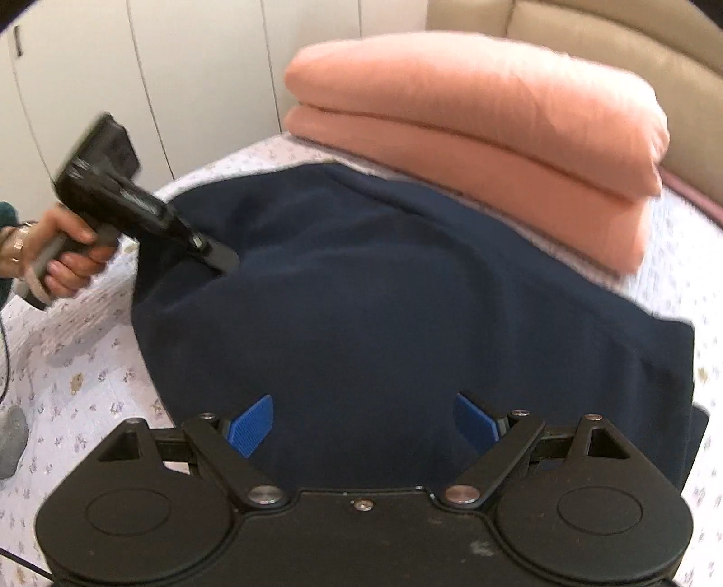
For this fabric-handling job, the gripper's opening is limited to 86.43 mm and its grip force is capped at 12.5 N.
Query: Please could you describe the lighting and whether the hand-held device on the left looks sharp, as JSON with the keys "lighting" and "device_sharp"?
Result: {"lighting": "bright", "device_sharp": false}
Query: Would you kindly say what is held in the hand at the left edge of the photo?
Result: It is a dark handheld gripper-like device with a pistol-style handle.
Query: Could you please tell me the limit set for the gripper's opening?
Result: The gripper's opening is limited to 86.43 mm.
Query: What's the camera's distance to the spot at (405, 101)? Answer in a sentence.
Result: I'd say 36.0 centimeters.
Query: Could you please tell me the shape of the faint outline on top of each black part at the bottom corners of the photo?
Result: Oval
